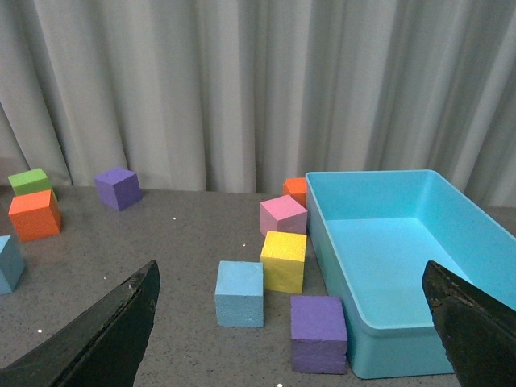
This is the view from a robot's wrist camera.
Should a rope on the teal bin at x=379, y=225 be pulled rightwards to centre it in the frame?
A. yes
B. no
B
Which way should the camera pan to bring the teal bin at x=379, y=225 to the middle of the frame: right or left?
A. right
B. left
A
